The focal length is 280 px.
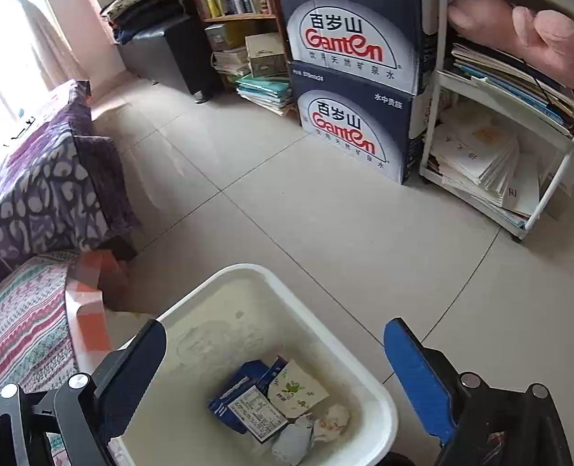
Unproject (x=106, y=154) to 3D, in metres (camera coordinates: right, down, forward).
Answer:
(-0.373, -0.168, 0.486)

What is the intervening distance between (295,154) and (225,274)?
0.576 m

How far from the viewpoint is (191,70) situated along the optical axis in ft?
3.142

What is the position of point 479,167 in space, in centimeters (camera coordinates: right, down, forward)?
(40.8, -14.4, 48.8)

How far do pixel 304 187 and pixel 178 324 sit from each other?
502 millimetres

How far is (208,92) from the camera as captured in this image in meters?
1.077

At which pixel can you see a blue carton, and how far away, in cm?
(247,405), 36.0 cm

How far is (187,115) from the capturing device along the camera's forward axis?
106.5 cm

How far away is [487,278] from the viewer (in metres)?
0.472

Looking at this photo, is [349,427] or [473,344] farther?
[473,344]

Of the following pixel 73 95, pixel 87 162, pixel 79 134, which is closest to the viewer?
pixel 87 162

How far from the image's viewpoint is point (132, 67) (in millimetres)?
1569

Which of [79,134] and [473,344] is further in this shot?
[79,134]

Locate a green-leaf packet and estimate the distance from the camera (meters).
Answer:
[297, 393], 0.388 meters

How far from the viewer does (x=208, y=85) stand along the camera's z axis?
1052 millimetres

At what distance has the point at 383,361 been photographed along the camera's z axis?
42.9 cm

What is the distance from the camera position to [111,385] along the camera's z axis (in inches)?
2.39

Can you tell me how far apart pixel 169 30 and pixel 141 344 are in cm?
114.0

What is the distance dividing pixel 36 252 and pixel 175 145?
65.0 cm
